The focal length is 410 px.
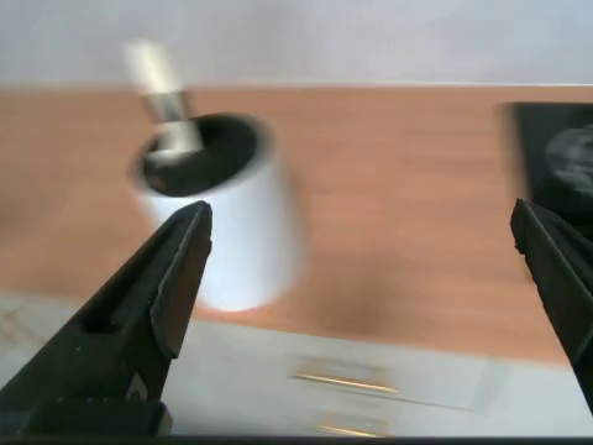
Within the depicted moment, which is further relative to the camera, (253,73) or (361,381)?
(253,73)

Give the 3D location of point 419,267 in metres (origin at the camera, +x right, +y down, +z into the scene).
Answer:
(0.168, 0.062, 0.540)

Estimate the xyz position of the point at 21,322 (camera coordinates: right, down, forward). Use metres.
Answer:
(-0.397, 0.145, 0.620)

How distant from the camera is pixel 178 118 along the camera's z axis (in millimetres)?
445

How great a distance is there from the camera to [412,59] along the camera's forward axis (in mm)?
799

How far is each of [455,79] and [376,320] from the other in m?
0.571

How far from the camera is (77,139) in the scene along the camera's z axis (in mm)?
963

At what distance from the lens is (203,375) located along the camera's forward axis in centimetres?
67.2

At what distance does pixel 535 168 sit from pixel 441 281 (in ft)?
0.938

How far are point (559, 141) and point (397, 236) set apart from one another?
356 millimetres

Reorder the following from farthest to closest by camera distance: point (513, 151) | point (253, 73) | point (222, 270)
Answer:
point (253, 73), point (513, 151), point (222, 270)

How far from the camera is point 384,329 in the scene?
48.5 cm

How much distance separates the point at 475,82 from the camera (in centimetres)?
80.1

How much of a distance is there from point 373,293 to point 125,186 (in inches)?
20.77

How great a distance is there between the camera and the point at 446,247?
55.4 cm

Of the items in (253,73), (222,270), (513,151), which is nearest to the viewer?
(222,270)

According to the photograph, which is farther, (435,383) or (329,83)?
(329,83)

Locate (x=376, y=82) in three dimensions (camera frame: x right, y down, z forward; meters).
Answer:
(0.172, -0.302, 0.854)

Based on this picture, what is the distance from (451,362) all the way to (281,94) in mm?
663

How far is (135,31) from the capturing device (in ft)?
2.989

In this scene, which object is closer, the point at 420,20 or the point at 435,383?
the point at 435,383

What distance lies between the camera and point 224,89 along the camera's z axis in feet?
3.138

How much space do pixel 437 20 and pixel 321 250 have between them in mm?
500
